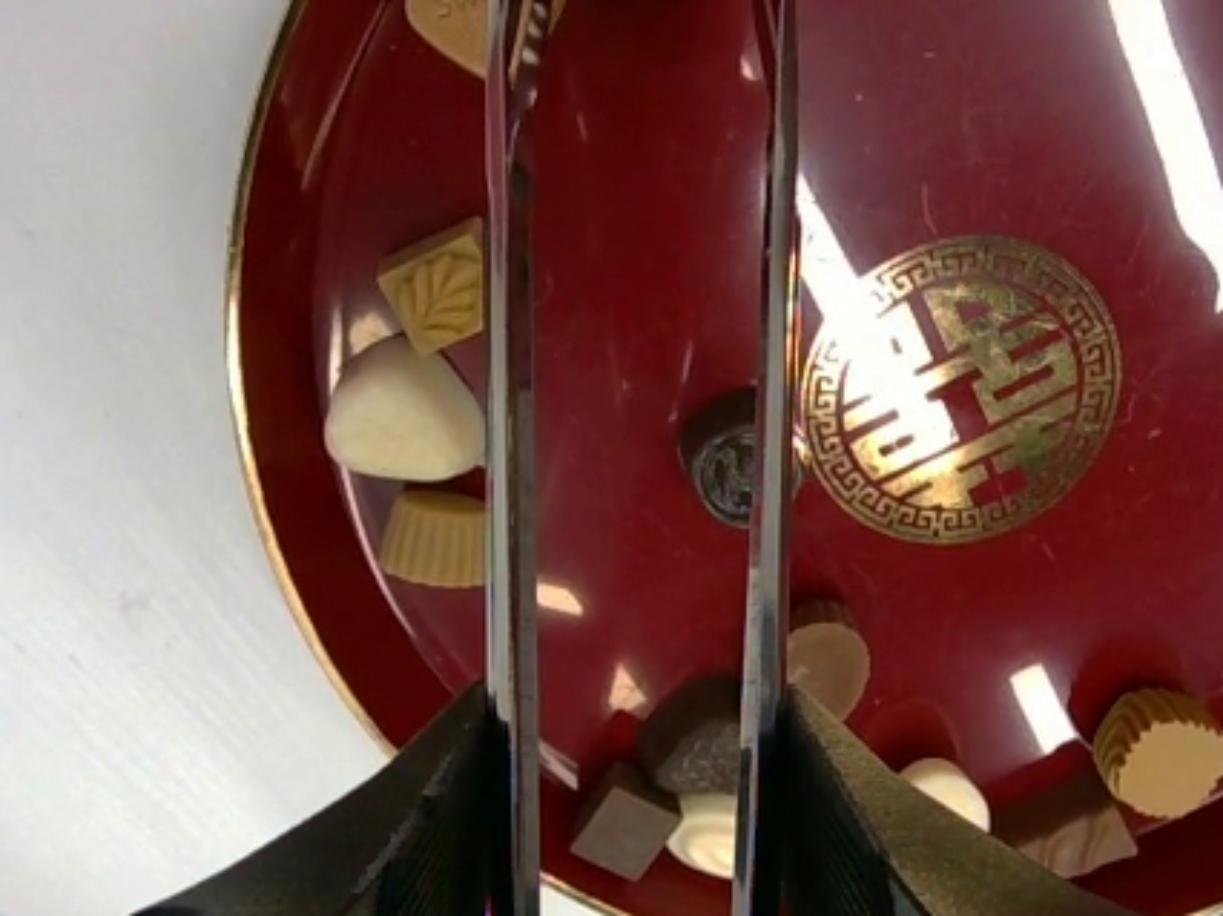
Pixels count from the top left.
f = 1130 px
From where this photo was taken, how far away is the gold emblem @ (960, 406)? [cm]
24.8 cm
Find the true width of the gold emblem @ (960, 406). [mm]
70 mm
